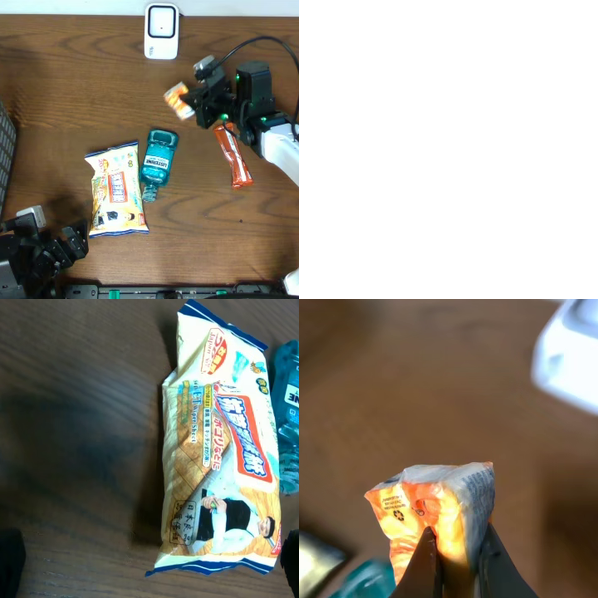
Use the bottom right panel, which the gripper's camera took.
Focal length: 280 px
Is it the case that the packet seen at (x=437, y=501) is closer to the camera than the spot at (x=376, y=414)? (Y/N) Y
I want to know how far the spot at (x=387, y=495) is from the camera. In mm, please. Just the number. 101
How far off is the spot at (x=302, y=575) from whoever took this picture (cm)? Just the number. 21.9
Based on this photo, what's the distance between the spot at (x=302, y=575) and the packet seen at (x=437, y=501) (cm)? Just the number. 20.0
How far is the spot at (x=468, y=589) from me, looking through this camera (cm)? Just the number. 7.7
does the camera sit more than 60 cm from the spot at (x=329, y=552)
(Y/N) N
